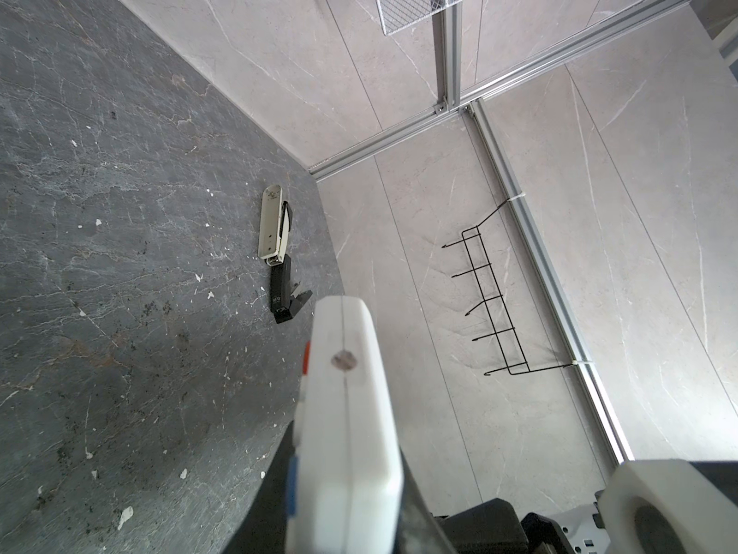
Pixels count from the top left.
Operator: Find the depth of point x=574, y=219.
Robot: 77.0 cm
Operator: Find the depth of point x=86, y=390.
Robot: 21.0 cm
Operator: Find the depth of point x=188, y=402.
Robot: 28.8 cm
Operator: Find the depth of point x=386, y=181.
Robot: 89.2 cm
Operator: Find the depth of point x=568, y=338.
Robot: 73.4 cm
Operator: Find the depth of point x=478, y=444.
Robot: 78.8 cm
